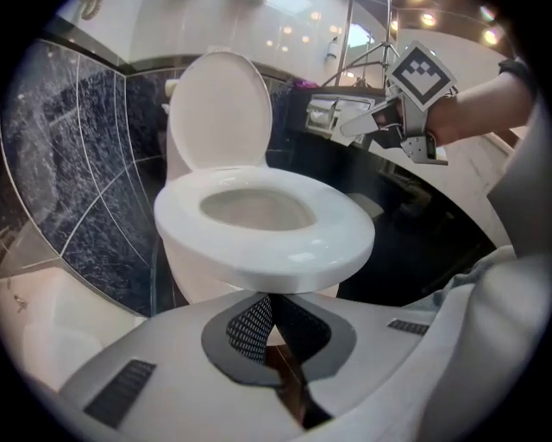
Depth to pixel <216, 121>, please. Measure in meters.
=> The depth is 0.354 meters.
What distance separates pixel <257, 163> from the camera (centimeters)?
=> I'd estimate 48.7 centimeters.
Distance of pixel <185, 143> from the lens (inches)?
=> Looks like 13.1 inches.
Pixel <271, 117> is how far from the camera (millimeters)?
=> Roughly 426 millimeters.
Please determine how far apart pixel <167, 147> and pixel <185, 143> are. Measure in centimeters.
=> About 10.0 centimeters, straight-line.
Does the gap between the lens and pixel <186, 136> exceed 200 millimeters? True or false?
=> True.
